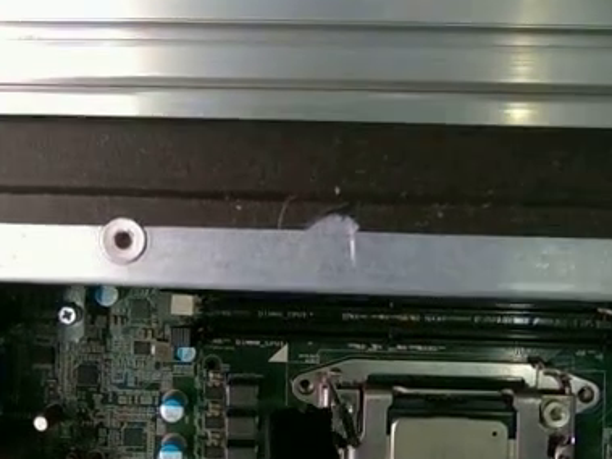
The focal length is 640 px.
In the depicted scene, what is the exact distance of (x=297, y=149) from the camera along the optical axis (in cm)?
6.8

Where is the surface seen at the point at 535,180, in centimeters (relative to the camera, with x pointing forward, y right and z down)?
(7.1, 2.4, -0.5)

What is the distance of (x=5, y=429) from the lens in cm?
20.9

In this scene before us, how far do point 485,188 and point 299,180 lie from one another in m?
0.020

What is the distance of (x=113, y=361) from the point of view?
0.713 feet

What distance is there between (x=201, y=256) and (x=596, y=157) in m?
0.043

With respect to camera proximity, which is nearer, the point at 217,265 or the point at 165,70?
the point at 217,265

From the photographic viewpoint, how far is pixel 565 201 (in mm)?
71

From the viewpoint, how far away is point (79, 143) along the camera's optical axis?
0.066 meters

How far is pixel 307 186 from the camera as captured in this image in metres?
0.069

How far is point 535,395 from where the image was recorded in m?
0.222

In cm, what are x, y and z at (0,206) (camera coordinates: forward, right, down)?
(6.7, -3.4, -0.3)

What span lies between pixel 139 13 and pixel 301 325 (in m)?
0.133

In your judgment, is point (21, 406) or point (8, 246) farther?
point (21, 406)

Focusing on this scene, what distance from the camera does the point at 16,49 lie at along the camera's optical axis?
0.786ft

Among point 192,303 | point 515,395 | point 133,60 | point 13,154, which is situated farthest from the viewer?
point 133,60

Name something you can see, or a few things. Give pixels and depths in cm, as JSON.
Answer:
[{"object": "open computer case", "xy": [239, 264], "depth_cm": 7.0}, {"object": "silver cpu cover", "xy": [368, 406], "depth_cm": 21.8}]

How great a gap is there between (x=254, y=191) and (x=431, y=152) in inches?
0.76
